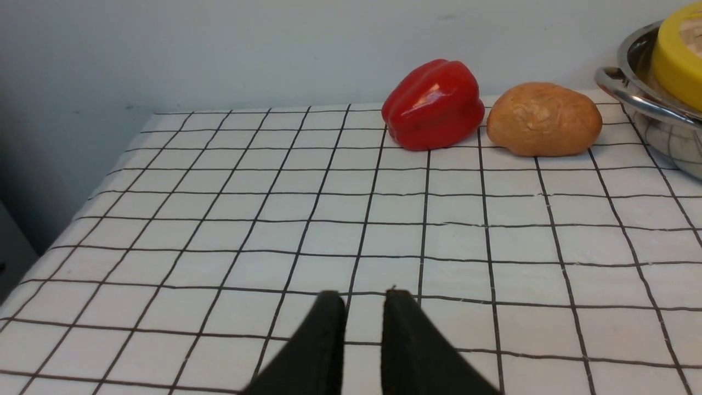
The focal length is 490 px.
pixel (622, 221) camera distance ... 36.9 centimeters
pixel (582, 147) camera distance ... 42.6 centimeters
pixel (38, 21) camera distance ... 54.6 centimeters
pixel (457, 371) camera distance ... 8.0 centimeters
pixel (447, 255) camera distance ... 35.6 centimeters
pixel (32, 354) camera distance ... 31.4 centimeters
